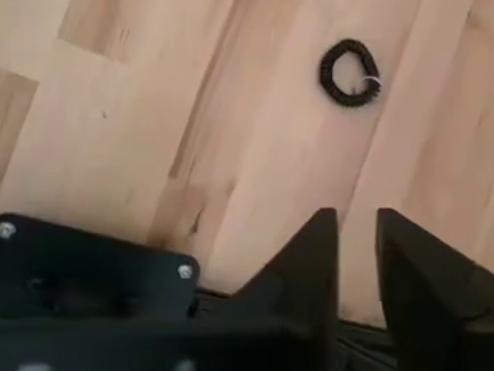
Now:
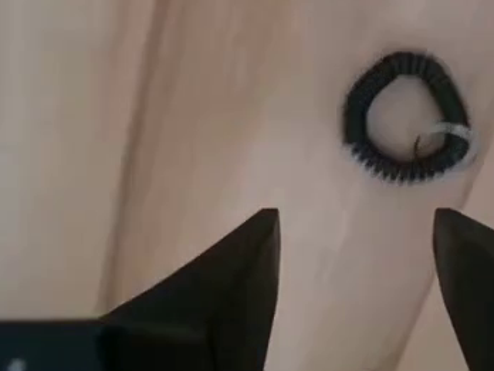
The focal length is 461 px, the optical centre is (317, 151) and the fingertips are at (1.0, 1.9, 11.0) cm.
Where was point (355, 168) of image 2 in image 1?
[324, 98]
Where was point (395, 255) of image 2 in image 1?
[342, 151]
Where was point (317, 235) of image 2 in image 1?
[301, 134]
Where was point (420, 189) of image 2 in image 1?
[356, 113]
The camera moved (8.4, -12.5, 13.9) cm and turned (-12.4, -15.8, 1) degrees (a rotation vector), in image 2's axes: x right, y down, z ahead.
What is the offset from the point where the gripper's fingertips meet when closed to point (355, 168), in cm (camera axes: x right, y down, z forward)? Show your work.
Match in image 1: (324, 98)
Lens distortion: small
Without the rotation = (324, 98) rotated by (12.4, 15.8, -1) degrees = (457, -14)
Disparity in y = -14 - 168 = -182 px
Pixels from centre = -14 - 151 = -165 px
Depth = (focal length × move down - pixels from centre × move ahead) / disparity = (461 × (-12.5) - (-165) × 13.9) / (-182) = (-5762.5 - (-2293.5)) / (-182) = -3469 / (-182) = 19.1 cm
Right of the camera = (x - centre x) × depth / focal length = (355 - 317) × 19.1 / 461 = 1.6 cm
Down from the camera = (y - centre y) × depth / focal length = (168 - 151) × 19.1 / 461 = 0.7 cm
Offset = (right, down, depth) - fingertips = (1.6, 0.7, 19.1) - (1.0, 1.9, 11.0) = (0.6, -1.2, 8.1) cm
Would closing now pinch that exact spot? no
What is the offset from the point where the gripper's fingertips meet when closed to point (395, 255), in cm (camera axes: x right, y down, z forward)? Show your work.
Match in image 1: (342, 151)
Lens distortion: small
Without the rotation = (342, 151) rotated by (12.4, 15.8, -1) degrees = (477, 44)
Disparity in y = 44 - 255 = -211 px
Pixels from centre = 44 - 151 = -107 px
Depth = (focal length × move down - pixels from centre × move ahead) / disparity = (461 × (-12.5) - (-107) × 13.9) / (-211) = (-5762.5 - (-1487.3)) / (-211) = -4275.2 / (-211) = 20.3 cm
Right of the camera = (x - centre x) × depth / focal length = (395 - 317) × 20.3 / 461 = 3.4 cm
Down from the camera = (y - centre y) × depth / focal length = (255 - 151) × 20.3 / 461 = 4.6 cm
Offset = (right, down, depth) - fingertips = (3.4, 4.6, 20.3) - (1.0, 1.9, 11.0) = (2.4, 2.7, 9.3) cm
Would closing now pinch that exact spot? no
